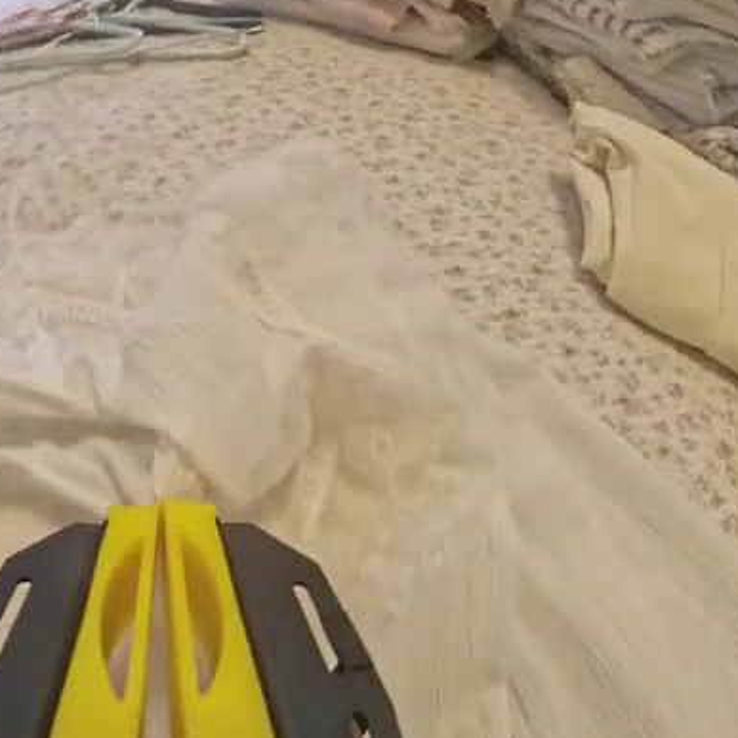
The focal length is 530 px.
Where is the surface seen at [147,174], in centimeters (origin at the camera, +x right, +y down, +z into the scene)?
(-18.1, -18.2, 44.8)

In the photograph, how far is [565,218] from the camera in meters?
0.492

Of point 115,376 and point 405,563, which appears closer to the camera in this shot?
point 405,563

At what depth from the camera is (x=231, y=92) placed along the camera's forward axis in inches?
22.46

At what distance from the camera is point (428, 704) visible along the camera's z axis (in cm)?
20.9

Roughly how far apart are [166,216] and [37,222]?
0.364 ft

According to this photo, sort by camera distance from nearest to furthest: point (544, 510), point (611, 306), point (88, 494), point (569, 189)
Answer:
point (88, 494) → point (544, 510) → point (611, 306) → point (569, 189)

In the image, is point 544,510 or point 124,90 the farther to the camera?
point 124,90

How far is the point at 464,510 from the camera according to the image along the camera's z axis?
26.7cm

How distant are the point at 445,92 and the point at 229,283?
0.443 meters

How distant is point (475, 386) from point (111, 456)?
20.7 centimetres

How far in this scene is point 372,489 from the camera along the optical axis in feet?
0.860

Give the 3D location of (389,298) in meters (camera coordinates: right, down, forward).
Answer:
(0.014, -0.045, 0.354)

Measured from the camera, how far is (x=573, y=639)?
244 millimetres

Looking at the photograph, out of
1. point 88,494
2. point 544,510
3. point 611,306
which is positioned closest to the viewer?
point 88,494

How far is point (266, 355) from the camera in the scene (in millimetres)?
303

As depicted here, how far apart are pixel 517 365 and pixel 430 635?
18.2 centimetres

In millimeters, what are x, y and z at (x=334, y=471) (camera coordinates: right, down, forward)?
(-16, 50, 264)

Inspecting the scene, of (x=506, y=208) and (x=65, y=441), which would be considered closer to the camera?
(x=65, y=441)

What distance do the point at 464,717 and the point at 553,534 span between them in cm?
10.6

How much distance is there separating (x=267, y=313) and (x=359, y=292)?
0.197 feet

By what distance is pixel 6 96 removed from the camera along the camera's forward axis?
0.560 m

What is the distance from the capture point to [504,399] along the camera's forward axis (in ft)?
1.050
